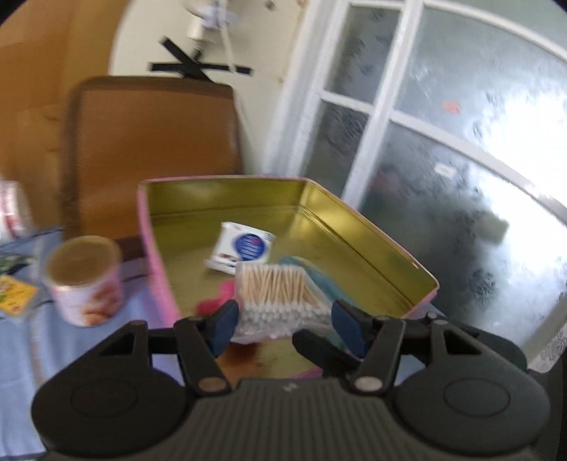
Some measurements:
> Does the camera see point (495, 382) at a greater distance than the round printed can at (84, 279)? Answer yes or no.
No
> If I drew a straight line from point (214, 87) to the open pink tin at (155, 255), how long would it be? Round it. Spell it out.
Thirty-nine centimetres
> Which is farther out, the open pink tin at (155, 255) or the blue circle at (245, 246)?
The blue circle
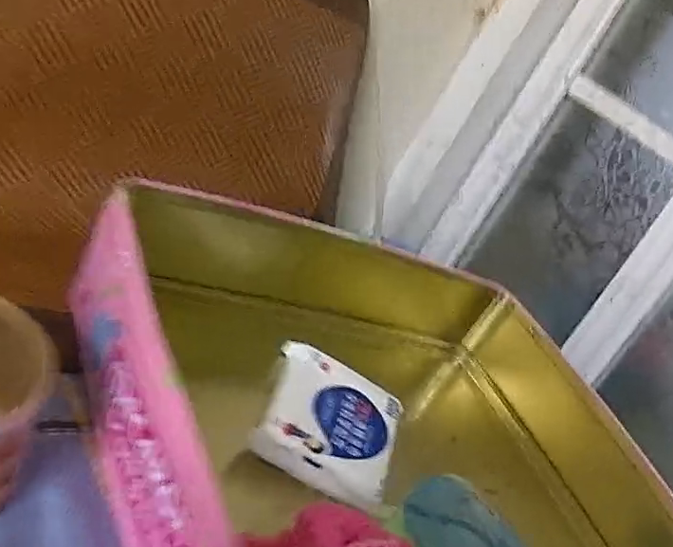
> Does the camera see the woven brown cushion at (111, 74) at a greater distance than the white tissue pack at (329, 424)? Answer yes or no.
Yes
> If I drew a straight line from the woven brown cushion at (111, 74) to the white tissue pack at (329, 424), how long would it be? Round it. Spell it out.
Twenty-six centimetres
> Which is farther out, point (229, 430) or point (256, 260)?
Point (256, 260)
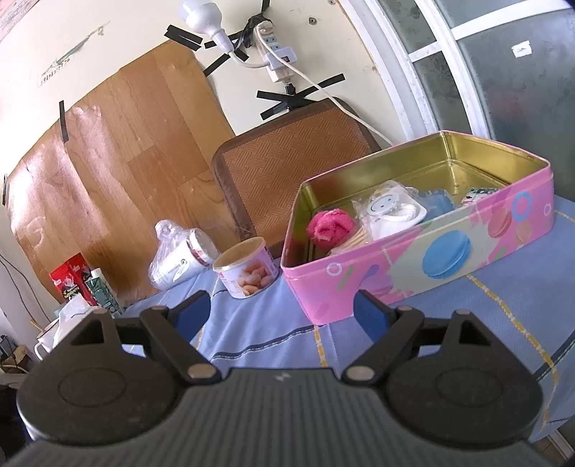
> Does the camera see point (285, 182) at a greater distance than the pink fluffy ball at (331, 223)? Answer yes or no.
Yes
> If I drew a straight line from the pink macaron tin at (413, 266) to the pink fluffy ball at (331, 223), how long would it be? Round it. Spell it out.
Thirteen centimetres
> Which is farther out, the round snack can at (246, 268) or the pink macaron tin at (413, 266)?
The round snack can
